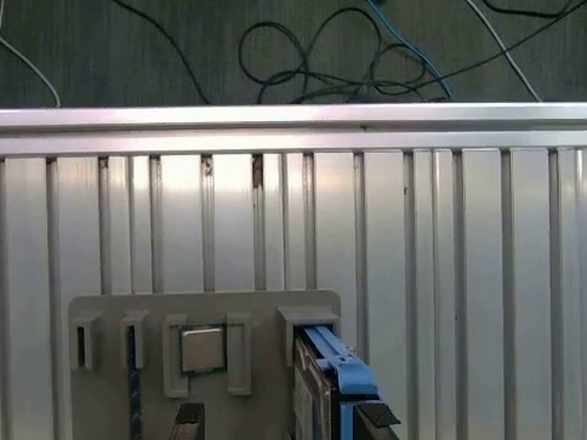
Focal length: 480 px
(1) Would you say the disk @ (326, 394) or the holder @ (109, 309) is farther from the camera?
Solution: the holder
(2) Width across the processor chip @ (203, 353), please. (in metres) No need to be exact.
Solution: 0.03 metres
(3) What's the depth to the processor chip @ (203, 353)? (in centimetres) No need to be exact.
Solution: 36 centimetres
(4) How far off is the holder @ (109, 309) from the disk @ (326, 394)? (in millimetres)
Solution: 201 millimetres
